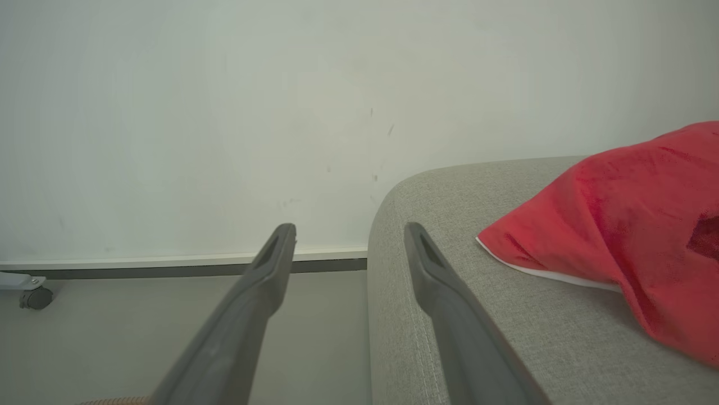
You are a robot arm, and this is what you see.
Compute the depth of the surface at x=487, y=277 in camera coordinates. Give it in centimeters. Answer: 20.7 centimeters
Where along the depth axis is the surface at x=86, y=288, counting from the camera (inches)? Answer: 27.7 inches
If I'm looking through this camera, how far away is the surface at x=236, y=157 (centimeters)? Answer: 52.8 centimeters
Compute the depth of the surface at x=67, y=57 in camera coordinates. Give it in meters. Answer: 0.432 meters
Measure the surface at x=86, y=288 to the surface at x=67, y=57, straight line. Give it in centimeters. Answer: 58.7 centimeters
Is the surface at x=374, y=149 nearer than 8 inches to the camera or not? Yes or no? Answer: no
